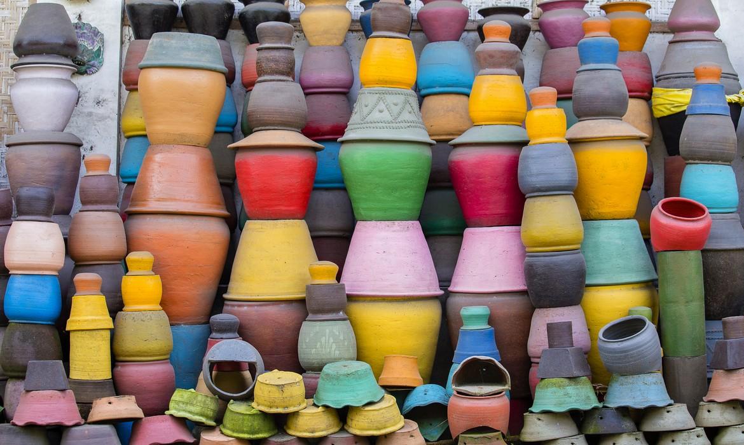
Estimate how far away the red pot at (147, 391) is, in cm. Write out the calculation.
Edge pixels: (114, 384), (175, 384)
Real span ≈ 24.4 cm
Span in pixels = 175 - 114 = 61 px
Focal length ≈ 1010 px
Depth = focal length * real span / span in pixels = 1010 * 24.4 / 61 = 404.0 cm
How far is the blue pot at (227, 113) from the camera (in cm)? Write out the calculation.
Edge pixels: (229, 87), (216, 133)
Real span ≈ 23.7 cm
Span in pixels = sqrt((229 - 216)^2 + (133 - 87)^2) = 48 px
Depth = focal length * real span / span in pixels = 1010 * 23.7 / 48 = 498.7 cm
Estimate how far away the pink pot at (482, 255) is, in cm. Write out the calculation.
Edge pixels: (448, 288), (526, 288)
Real span ≈ 34.0 cm
Span in pixels = 526 - 448 = 78 px
Depth = focal length * real span / span in pixels = 1010 * 34.0 / 78 = 440.3 cm
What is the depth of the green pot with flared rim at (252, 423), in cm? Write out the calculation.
Edge pixels: (220, 424), (277, 431)
Real span ≈ 21.2 cm
Span in pixels = sqrt((277 - 220)^2 + (431 - 424)^2) = 57 px
Depth = focal length * real span / span in pixels = 1010 * 21.2 / 57 = 375.6 cm
